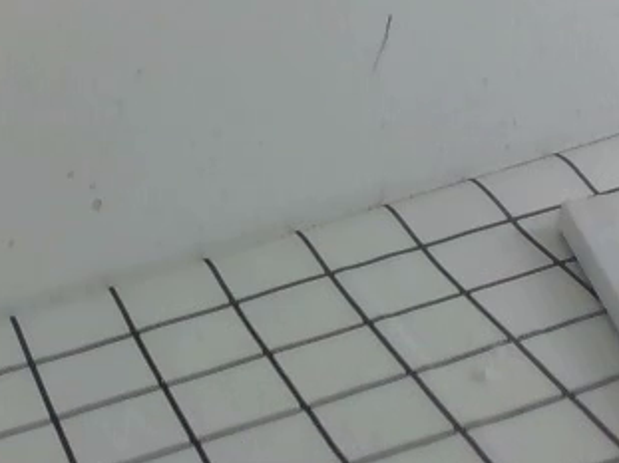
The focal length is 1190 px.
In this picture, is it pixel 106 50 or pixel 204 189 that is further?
pixel 204 189

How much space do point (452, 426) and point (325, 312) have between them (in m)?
0.090

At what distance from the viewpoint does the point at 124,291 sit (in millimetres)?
558

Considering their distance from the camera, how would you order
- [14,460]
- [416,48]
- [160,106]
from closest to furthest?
[14,460] → [160,106] → [416,48]

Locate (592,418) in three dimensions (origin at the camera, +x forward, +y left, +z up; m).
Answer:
(0.470, -0.109, -0.073)

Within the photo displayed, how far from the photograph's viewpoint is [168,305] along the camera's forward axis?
546mm

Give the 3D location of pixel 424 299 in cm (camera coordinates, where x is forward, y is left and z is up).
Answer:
(54.0, -5.2, -3.1)

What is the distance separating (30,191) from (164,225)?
0.227ft

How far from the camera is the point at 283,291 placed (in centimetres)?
55.1

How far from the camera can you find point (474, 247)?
57.1 cm

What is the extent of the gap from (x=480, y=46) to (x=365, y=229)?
0.101m

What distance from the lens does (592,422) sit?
46.9cm

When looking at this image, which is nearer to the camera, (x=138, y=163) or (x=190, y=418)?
(x=190, y=418)

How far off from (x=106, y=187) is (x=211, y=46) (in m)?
0.079

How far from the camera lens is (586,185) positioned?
608mm

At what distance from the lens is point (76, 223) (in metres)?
0.539

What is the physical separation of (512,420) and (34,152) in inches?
9.00

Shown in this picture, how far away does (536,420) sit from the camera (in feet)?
1.544

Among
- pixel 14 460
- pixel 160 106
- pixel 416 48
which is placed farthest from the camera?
pixel 416 48

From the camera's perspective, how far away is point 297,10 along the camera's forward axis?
527 mm

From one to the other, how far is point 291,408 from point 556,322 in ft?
0.403

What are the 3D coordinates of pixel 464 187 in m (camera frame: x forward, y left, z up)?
(0.612, -0.078, 0.022)

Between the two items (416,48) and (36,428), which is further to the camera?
(416,48)
